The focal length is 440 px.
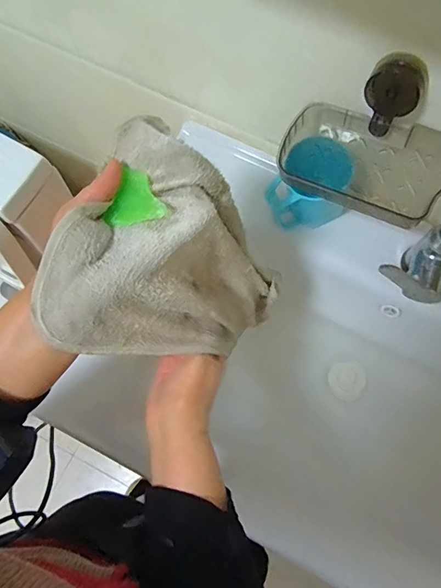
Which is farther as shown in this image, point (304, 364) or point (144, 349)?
point (304, 364)

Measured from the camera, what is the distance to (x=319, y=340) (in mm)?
710

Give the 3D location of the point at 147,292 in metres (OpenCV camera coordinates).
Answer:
(-0.055, -0.001, 0.326)

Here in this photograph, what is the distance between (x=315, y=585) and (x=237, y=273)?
1098mm

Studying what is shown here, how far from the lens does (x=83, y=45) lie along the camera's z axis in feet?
2.880

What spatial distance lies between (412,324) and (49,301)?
21.28 inches

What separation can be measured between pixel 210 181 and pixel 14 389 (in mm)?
216

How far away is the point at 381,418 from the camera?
670 mm

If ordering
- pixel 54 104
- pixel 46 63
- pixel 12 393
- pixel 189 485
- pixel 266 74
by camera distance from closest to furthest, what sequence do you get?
pixel 12 393
pixel 189 485
pixel 266 74
pixel 46 63
pixel 54 104

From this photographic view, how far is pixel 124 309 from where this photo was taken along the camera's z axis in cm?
32.4

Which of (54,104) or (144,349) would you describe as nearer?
(144,349)

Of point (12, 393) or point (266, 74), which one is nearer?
point (12, 393)

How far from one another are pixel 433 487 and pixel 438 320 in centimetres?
23.8

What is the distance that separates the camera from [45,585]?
272 millimetres

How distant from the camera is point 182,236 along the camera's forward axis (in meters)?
0.340

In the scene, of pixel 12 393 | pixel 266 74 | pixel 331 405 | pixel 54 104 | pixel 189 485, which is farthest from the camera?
pixel 54 104

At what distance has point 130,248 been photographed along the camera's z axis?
32.9cm

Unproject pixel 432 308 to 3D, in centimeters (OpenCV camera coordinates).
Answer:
(31.1, 2.1, 64.2)

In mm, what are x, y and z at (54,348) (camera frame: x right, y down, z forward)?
(-116, 38, 306)

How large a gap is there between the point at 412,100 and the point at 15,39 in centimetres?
80.4

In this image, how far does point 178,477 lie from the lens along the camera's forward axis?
349mm

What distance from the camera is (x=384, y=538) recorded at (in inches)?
24.61

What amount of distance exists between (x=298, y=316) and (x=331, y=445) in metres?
0.209
